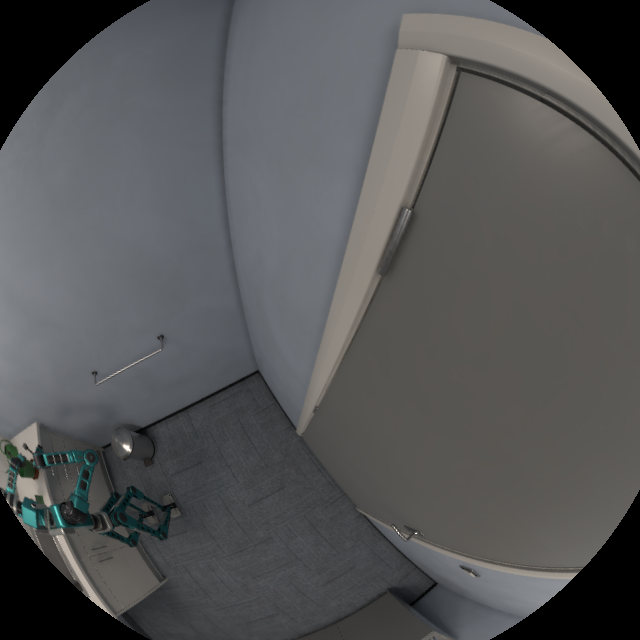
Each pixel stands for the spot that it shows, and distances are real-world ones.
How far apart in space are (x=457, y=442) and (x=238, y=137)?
2.640 ft

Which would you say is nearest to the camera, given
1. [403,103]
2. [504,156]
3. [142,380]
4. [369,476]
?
[504,156]

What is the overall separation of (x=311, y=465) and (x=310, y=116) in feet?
6.422

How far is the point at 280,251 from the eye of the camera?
47.6 cm

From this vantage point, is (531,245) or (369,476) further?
(369,476)

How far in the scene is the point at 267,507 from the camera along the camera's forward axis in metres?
1.232

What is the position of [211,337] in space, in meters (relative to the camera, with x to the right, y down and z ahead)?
(-0.655, 0.106, 1.205)

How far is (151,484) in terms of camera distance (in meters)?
1.091

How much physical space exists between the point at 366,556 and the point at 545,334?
2149 mm

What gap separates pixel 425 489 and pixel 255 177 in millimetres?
846

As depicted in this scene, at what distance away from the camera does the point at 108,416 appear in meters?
0.960

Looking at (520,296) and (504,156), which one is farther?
(520,296)

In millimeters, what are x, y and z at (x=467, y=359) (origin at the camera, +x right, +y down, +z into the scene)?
(162, 43, 199)

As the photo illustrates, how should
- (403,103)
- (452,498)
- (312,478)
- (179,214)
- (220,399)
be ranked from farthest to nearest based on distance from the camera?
(220,399)
(312,478)
(179,214)
(452,498)
(403,103)

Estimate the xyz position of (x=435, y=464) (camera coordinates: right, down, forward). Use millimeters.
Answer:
(218, 272, 308)

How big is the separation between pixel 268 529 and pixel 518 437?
188.8 centimetres

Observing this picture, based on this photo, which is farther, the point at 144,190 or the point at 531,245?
the point at 144,190

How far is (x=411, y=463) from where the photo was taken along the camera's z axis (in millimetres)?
379

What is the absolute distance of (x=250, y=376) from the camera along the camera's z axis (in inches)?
74.31

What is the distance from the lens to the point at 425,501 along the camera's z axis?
0.387 metres

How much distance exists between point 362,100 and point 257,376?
6.616 feet

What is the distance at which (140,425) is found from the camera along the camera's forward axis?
130.2 cm

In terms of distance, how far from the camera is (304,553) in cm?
100.6
